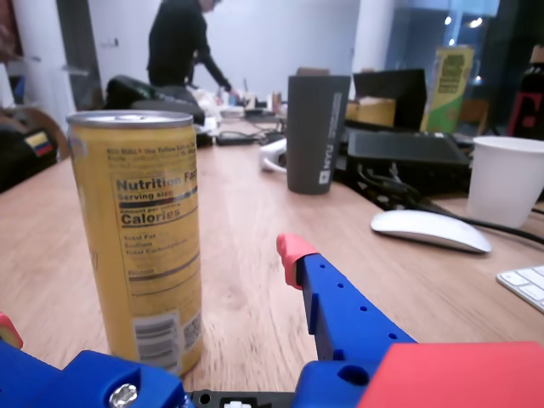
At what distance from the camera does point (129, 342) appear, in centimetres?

14.3cm

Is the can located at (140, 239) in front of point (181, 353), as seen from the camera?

Yep

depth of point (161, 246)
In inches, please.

5.0in

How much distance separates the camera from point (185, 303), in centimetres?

14.5cm

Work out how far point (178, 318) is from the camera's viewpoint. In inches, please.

5.7in

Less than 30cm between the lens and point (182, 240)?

Yep

